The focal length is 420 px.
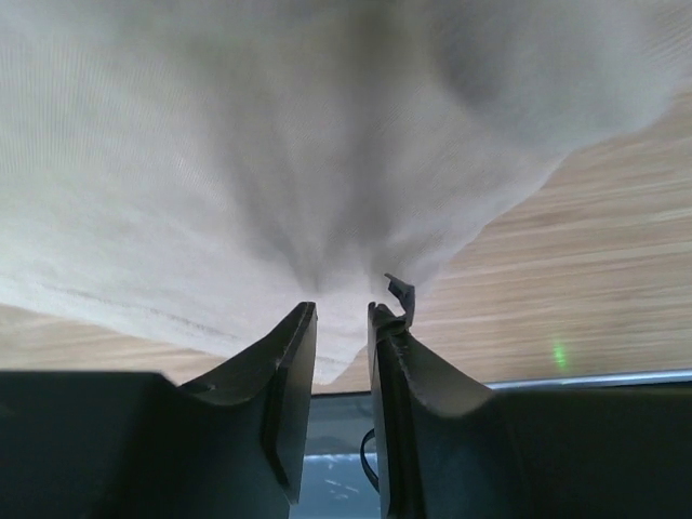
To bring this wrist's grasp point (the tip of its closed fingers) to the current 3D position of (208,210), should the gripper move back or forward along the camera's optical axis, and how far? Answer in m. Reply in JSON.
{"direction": "back", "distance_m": 0.019}

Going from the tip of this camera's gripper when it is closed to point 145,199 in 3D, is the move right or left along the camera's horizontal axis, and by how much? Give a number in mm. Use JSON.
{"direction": "left", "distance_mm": 58}

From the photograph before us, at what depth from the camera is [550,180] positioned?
117 millimetres

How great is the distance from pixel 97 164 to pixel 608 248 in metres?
0.159

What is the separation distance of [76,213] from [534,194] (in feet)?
0.461

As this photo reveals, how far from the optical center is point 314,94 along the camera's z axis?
0.099m

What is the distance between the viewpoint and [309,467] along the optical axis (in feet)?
1.209

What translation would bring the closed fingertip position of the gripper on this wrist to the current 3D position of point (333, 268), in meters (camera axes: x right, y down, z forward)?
(-0.002, -0.015, 0.002)

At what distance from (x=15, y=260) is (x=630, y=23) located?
0.197 meters

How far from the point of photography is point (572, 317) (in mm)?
173

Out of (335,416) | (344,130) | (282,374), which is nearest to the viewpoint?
(282,374)

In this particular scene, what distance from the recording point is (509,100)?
0.324 ft

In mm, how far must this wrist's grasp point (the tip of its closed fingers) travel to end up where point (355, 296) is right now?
17

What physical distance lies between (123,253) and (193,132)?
0.064m

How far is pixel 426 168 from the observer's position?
0.115 metres

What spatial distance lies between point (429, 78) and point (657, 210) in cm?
8.4

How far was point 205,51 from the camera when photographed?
92 mm

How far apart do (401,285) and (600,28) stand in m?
0.087

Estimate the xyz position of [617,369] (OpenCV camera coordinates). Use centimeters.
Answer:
(13.6, 5.5, 21.1)

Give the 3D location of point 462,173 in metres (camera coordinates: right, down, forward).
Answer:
(0.031, -0.023, 0.116)

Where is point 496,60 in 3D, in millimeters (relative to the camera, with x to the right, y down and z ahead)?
(32, -43, 91)

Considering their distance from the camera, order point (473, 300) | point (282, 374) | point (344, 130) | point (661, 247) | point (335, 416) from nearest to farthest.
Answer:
1. point (282, 374)
2. point (344, 130)
3. point (661, 247)
4. point (473, 300)
5. point (335, 416)

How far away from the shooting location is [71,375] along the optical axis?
3.4cm

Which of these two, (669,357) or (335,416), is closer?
(669,357)

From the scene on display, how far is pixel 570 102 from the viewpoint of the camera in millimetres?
99

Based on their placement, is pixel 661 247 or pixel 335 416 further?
pixel 335 416

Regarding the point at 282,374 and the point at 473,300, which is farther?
the point at 473,300
